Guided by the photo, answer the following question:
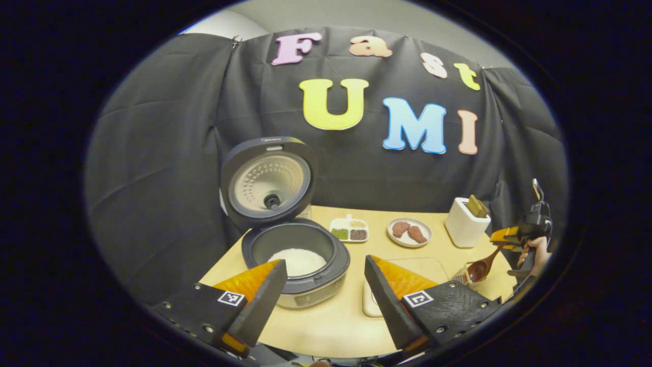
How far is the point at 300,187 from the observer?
456 millimetres

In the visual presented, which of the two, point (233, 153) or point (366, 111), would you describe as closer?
point (233, 153)

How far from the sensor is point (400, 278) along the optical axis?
9.2cm

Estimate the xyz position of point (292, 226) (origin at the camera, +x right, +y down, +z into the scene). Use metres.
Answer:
(-0.100, 0.128, 0.467)

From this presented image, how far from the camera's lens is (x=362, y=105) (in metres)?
0.713

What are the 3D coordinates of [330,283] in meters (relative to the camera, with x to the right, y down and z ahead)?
(0.010, 0.225, 0.289)

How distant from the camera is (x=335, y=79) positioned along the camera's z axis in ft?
2.228

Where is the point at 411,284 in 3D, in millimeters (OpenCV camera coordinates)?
(58, 74, 82)

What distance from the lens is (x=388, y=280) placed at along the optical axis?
0.094m

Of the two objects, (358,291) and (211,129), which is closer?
(358,291)

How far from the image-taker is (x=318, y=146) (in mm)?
819

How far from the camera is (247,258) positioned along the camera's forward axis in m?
0.327

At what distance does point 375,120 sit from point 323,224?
0.647m

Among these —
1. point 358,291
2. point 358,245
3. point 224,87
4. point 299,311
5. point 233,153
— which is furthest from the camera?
point 224,87

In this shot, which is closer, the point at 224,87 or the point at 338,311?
the point at 338,311

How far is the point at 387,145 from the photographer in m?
0.768

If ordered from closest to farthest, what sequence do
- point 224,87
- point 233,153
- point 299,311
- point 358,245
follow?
point 233,153
point 299,311
point 358,245
point 224,87

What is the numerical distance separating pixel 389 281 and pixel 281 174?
0.369 m

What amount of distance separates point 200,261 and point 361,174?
1.148 m

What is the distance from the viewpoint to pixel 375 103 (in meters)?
0.702

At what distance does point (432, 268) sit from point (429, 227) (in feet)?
0.949

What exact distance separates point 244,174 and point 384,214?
0.750 metres

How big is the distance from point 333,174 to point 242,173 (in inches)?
22.98
